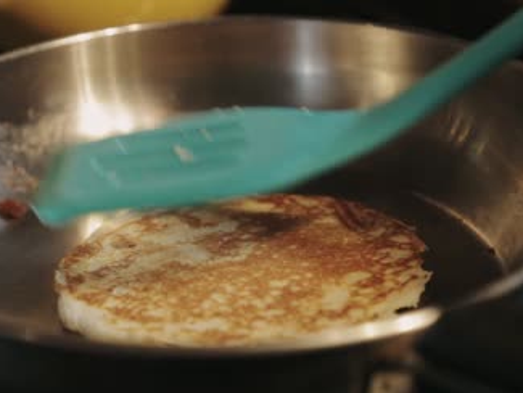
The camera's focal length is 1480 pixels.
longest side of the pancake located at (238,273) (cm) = 13.2
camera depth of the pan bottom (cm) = 56.3
